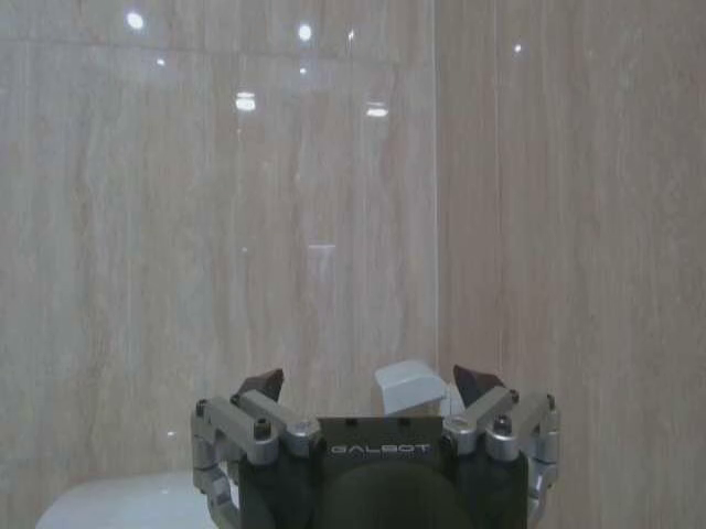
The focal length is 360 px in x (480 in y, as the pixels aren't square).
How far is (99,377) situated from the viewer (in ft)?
2.185

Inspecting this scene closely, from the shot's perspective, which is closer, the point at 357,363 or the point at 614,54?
the point at 614,54

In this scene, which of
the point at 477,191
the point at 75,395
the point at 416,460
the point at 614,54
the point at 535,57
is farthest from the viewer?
the point at 75,395

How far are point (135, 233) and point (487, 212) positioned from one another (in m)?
0.631

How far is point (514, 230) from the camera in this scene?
1.534ft

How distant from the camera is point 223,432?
5.56 inches

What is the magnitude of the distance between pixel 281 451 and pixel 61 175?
0.767 m

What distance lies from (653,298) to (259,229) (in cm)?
60.6

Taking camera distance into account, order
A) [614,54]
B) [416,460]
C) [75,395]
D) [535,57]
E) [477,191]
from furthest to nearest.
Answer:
[75,395]
[477,191]
[535,57]
[614,54]
[416,460]

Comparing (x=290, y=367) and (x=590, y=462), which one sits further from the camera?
(x=290, y=367)

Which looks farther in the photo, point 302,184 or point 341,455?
point 302,184

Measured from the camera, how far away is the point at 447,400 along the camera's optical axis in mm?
602

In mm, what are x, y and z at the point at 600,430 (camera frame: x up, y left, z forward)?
(-109, -226, 327)

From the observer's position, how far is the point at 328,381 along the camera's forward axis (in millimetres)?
718

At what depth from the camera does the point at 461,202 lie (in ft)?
2.066

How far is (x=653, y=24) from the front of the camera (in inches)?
11.11

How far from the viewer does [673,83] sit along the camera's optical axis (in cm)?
26.6

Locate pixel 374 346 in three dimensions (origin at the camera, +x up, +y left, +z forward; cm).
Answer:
(-11.4, -4.0, 72.9)

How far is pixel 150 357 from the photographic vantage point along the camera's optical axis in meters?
0.679

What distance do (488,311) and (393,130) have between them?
35.3 cm

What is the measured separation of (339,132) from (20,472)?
74.6 centimetres

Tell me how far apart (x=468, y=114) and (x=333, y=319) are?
0.376m

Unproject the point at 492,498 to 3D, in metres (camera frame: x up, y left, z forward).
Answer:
(-0.059, -0.047, 0.123)
